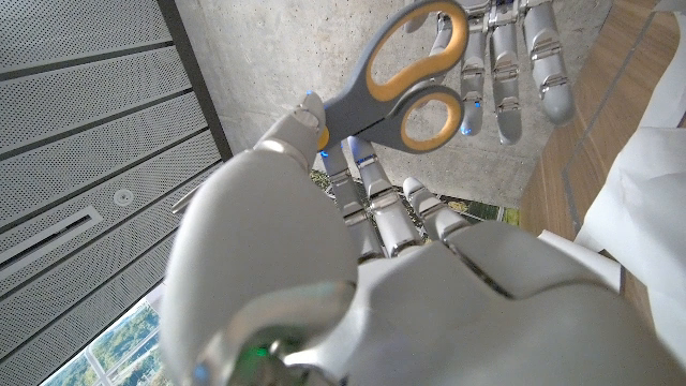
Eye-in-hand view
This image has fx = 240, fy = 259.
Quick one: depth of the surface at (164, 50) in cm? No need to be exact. 113
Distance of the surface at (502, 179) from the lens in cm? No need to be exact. 81
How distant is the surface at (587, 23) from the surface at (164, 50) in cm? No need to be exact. 153
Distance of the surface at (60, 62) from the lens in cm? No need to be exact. 87
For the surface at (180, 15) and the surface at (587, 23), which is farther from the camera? surface at (180, 15)
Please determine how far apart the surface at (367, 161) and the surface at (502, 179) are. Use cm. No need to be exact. 86
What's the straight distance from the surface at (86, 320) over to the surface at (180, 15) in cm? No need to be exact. 137
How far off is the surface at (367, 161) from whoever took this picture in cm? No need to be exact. 14
